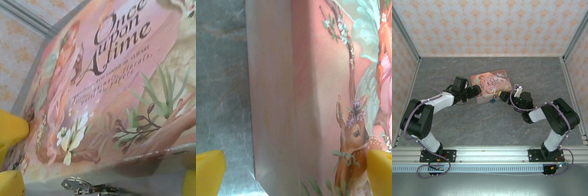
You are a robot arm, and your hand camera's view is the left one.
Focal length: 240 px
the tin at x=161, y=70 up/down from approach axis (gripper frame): up 34 millimetres
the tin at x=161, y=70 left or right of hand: right
